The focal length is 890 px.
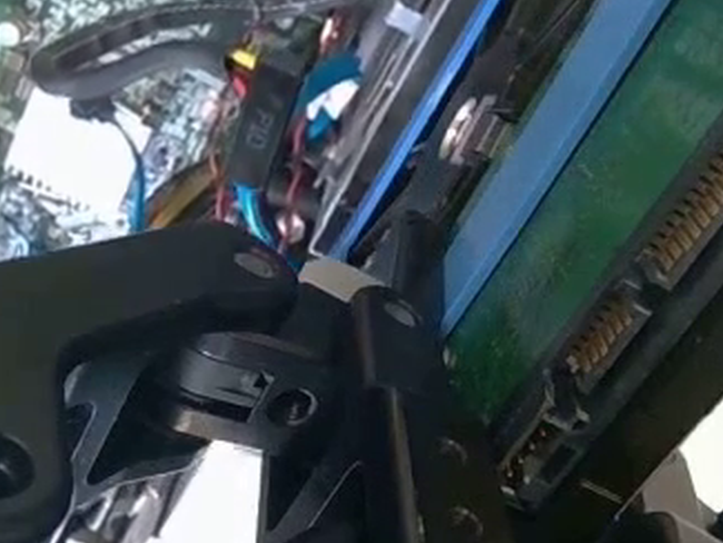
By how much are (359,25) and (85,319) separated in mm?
207

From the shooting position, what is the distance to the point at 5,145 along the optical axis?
1.204 ft

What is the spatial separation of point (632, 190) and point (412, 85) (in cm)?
11.6

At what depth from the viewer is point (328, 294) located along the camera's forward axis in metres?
0.121

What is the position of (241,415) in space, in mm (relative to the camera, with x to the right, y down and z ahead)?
(-14, 17, 107)

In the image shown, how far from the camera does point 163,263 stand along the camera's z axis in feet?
0.338

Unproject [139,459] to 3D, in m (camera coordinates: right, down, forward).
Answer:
(-0.025, 0.021, 0.101)

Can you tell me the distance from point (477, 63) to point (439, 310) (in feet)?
0.209

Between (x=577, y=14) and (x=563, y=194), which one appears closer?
(x=563, y=194)

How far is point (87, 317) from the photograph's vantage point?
0.089 m

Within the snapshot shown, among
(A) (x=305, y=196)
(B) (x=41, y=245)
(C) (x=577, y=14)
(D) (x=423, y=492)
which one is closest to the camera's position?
(D) (x=423, y=492)

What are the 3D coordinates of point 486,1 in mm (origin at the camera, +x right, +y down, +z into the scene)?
(26, -56, 186)

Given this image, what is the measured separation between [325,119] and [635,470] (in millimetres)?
213

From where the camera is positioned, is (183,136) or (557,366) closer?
(557,366)

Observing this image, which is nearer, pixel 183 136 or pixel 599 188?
pixel 599 188

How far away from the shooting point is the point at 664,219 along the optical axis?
0.097 meters

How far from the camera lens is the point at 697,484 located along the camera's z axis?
0.440 metres

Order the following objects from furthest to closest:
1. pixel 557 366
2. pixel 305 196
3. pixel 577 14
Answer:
pixel 305 196, pixel 577 14, pixel 557 366

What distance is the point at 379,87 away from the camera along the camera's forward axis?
0.813 ft

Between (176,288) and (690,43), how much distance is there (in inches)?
2.63

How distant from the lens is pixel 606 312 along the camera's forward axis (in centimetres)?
10.2

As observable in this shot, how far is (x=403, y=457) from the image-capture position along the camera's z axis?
0.086 m
